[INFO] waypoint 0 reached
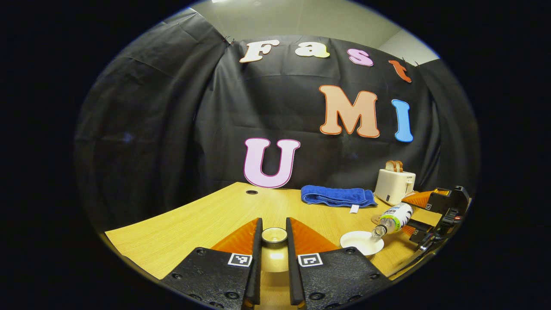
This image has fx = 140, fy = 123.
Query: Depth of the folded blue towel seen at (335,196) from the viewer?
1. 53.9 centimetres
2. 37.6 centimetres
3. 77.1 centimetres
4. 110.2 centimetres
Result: 1.
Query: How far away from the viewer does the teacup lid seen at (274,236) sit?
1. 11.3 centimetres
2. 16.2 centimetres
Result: 1.
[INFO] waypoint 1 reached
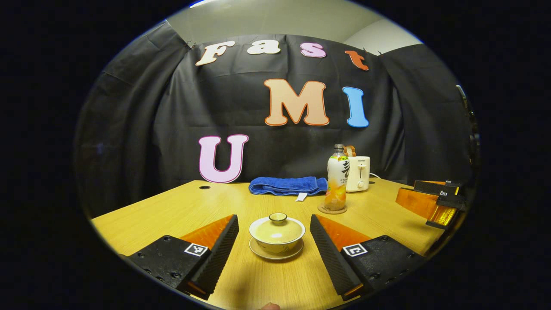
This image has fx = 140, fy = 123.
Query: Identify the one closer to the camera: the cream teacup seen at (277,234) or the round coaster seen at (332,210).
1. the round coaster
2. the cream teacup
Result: 2.
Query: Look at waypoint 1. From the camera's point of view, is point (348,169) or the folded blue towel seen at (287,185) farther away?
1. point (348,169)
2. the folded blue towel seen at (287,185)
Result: 2.
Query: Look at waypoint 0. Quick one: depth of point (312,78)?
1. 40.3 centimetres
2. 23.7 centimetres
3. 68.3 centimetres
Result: 3.
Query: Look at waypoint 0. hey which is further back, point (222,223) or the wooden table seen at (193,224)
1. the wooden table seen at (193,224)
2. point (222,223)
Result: 2.
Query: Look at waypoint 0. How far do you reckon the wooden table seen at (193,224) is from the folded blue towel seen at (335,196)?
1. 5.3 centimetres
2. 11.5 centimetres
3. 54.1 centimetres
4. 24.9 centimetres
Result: 3.
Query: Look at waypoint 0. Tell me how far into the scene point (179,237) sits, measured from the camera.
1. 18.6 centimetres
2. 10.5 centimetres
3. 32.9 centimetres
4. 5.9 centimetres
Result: 1.
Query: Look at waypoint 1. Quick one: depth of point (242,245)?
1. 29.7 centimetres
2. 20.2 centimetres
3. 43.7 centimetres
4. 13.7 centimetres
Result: 2.
